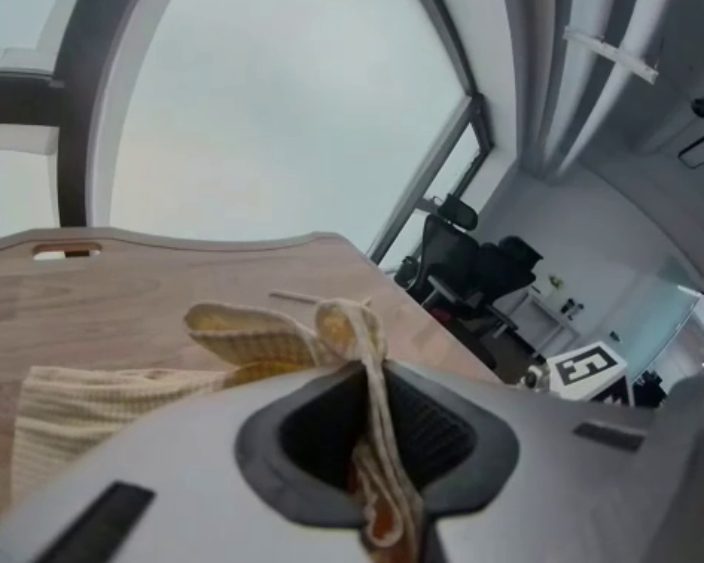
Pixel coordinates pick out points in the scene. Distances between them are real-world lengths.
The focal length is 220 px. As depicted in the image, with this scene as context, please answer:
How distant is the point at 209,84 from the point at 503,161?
96.42 inches

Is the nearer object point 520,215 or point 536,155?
point 536,155

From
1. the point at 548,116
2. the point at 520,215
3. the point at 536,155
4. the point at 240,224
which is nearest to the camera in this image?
the point at 240,224

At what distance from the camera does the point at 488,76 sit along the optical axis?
817 mm

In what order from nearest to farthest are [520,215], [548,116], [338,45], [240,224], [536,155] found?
[338,45] < [240,224] < [548,116] < [536,155] < [520,215]

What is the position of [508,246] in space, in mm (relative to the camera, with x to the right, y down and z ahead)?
(1088, -222, 1339)

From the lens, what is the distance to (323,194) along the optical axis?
3.399 feet

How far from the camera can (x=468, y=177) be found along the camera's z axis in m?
1.988

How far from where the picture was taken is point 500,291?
1.515 meters

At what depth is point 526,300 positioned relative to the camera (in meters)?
2.502

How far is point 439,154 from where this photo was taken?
1.313m

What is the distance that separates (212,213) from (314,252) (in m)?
0.471

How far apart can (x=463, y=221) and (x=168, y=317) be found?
5.323ft

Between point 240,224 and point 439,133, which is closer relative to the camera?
point 240,224

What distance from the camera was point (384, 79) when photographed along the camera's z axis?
73.6 cm

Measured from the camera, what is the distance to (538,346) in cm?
249.1

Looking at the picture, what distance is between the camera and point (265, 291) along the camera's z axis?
15.30 inches

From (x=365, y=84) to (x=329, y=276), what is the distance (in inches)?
32.21

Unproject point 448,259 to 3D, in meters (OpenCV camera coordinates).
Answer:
(0.640, -0.135, 1.396)

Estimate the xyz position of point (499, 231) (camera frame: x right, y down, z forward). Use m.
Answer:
(2.014, -0.646, 2.639)

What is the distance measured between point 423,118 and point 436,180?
713mm

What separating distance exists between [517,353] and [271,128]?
11.555 feet

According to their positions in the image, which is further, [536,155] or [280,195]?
[536,155]
